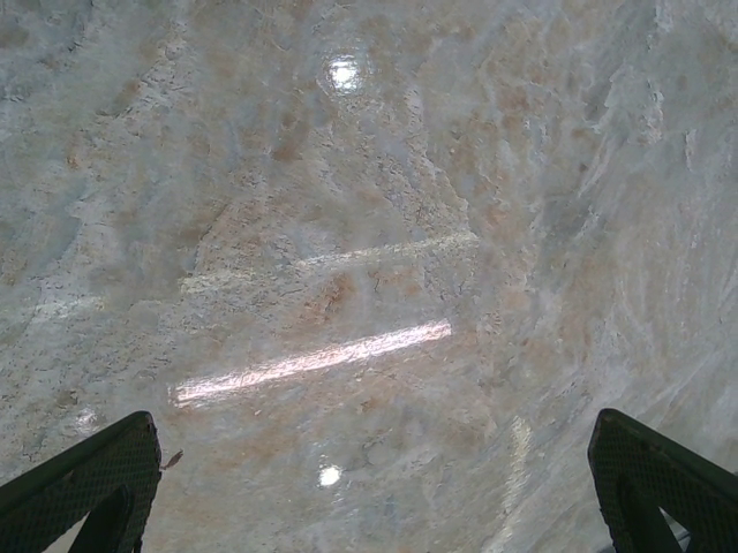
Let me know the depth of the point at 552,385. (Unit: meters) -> 0.266 meters
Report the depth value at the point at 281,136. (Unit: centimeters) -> 15.5 centimeters
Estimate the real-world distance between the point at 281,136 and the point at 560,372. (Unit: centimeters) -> 20.9 centimeters
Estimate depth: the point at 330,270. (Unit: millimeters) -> 180 millimeters
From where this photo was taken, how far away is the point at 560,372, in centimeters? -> 26.5 centimeters
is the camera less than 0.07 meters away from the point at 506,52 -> No
